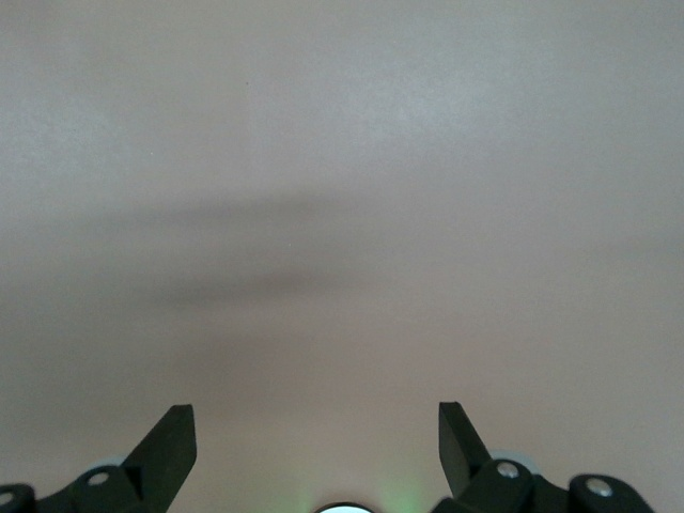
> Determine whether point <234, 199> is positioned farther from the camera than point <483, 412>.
no
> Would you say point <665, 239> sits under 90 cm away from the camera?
yes
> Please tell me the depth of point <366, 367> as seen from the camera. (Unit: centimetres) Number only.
63.4
